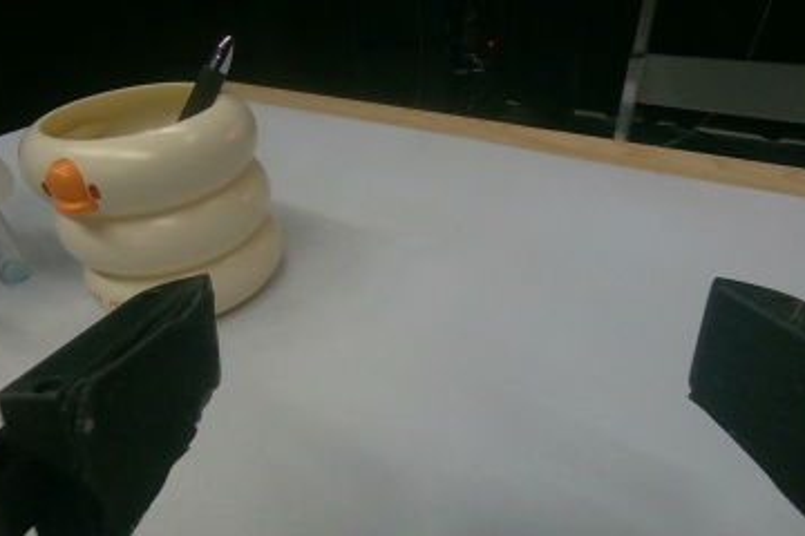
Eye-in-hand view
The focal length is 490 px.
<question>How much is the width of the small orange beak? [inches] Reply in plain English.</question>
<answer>Just about 0.8 in.</answer>
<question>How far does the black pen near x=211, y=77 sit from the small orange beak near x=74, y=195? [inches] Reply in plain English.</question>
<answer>I get 2.9 in.</answer>
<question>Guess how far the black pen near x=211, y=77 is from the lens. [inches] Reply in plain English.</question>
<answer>Estimated at 8.2 in.</answer>
